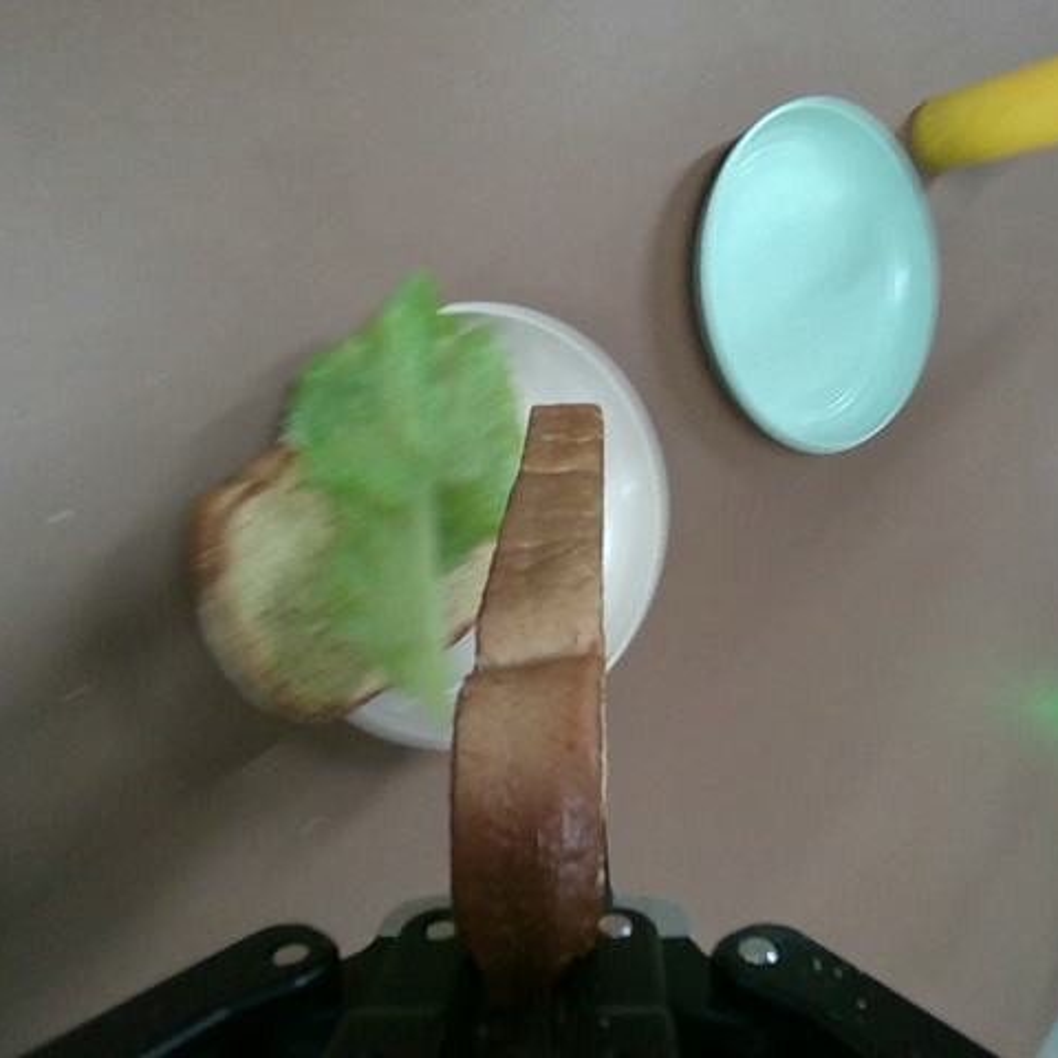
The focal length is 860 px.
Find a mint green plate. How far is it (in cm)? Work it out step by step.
Pixel: (818, 247)
Edges: (817, 98), (817, 452)
Span in pixels = 452 - 98 = 354 px
True span ≈ 19.7 cm
Depth = focal length * true span / span in pixels = 860 * 19.7 / 354 = 47.9 cm
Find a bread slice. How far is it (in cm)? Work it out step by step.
Pixel: (530, 737)
Edges: (459, 705), (602, 705)
Span in pixels = 602 - 459 = 143 px
True span ≈ 1.9 cm
Depth = focal length * true span / span in pixels = 860 * 1.9 / 143 = 11.4 cm
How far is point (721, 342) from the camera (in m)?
0.460
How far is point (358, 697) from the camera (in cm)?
33.5
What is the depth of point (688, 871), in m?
0.515
